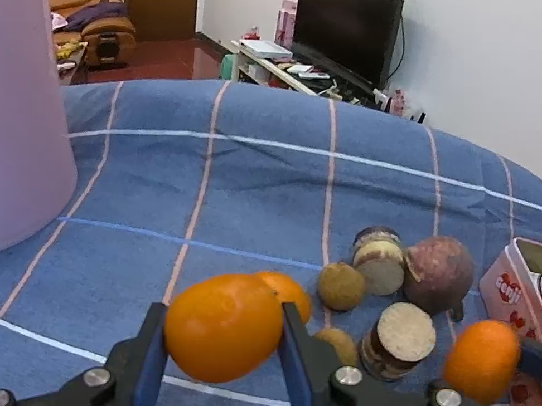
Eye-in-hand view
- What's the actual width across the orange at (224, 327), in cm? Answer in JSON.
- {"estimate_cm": 3.8}
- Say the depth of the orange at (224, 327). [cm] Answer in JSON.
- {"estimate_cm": 9.5}
